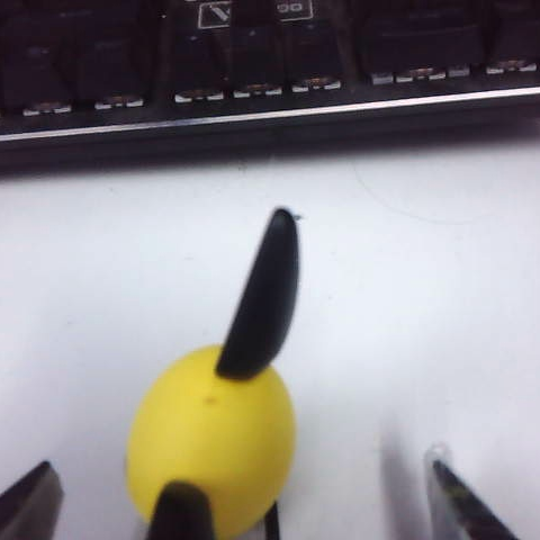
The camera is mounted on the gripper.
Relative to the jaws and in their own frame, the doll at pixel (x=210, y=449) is 0.3 cm to the left, 1.7 cm up and 1.0 cm back.
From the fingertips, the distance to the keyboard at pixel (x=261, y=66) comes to 12.1 cm.
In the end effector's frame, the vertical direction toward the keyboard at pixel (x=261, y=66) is up.
